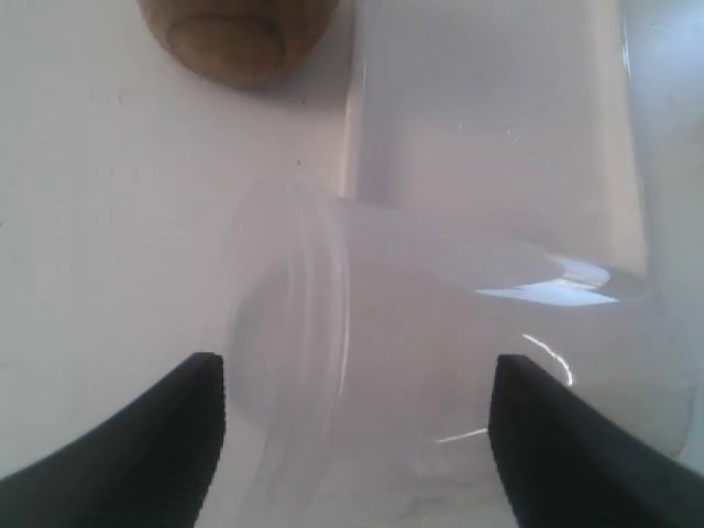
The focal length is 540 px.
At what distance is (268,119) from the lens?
20.8cm

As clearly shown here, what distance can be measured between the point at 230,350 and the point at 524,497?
4.27 inches

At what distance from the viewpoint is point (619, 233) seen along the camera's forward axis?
26.2 centimetres

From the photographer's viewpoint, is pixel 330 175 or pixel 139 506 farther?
pixel 330 175

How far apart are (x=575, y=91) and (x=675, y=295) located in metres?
0.111

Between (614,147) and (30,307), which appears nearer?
(30,307)

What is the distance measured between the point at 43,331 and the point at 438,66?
189mm

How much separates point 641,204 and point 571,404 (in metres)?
0.214

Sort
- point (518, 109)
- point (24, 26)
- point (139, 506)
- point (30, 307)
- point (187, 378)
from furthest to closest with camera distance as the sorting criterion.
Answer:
point (518, 109), point (24, 26), point (30, 307), point (187, 378), point (139, 506)

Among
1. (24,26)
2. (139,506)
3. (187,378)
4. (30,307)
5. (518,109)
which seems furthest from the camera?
(518,109)

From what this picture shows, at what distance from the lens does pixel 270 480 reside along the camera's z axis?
0.175 m

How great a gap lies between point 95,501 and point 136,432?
18mm

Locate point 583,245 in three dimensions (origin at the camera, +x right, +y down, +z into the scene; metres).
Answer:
(0.107, 0.003, 0.252)

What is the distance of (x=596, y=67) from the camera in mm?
290

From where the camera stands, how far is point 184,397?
0.308 ft

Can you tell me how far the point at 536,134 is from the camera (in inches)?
10.16

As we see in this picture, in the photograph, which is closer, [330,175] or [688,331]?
[330,175]

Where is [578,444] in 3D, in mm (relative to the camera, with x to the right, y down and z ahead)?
(34, 30, 81)

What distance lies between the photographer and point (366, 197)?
0.215 metres

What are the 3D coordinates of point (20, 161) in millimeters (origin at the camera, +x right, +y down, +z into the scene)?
(-103, -24, 171)

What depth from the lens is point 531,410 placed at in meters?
0.097

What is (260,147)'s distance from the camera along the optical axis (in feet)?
0.664
